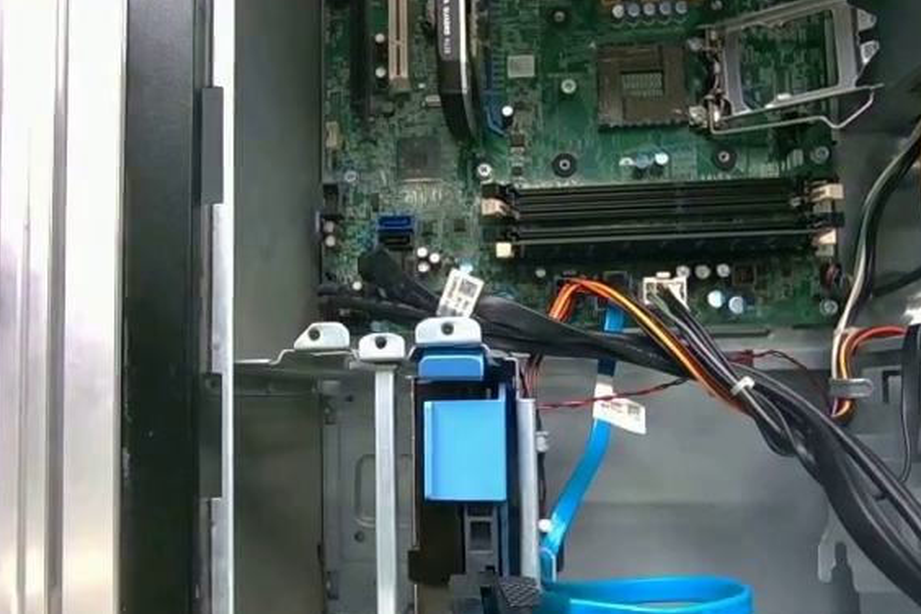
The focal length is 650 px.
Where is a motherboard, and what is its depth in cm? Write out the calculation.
Location: (542, 121)
Edge pixels: (323, 136), (833, 145)
Size in pixels = √((833 - 323)² + (145 - 136)²) = 510 px
Real size ≈ 24.2 cm
Distance = focal length × real size / size in pixels = 650 × 24.2 / 510 = 30.8 cm
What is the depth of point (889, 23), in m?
0.27
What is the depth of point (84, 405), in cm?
35.1
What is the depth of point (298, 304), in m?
0.27
